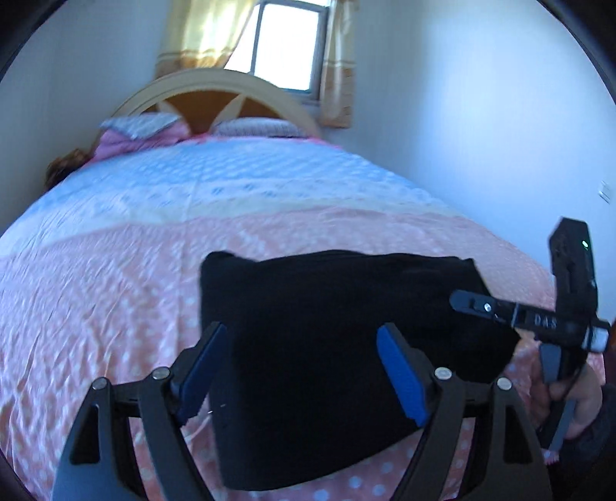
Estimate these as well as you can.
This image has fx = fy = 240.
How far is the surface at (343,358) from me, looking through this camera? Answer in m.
Its depth is about 0.147 meters.
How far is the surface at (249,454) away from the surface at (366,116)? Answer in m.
My estimate is 2.282 meters.
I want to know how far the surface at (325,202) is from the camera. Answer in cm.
I'd estimate 50.7 centimeters.
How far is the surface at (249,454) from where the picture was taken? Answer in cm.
Maybe 10.8 centimeters.
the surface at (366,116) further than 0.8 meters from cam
Yes
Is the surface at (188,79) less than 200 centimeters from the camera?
Yes
